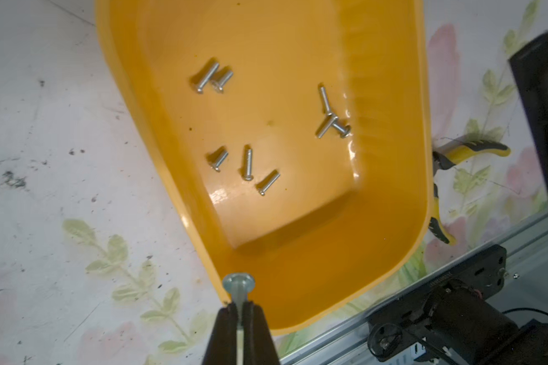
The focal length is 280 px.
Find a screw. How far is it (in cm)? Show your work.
Pixel: (214, 65)
Endpoints: (196, 92), (216, 62)
Size in the image = √((216 - 196)² + (92 - 62)²) = 36 px
True size ≈ 2.3 cm
Depth = focal length × true size / size in the image = 280 × 2.3 / 36 = 17.9 cm
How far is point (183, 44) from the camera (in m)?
0.184
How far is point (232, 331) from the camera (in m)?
0.081
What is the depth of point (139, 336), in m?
0.246
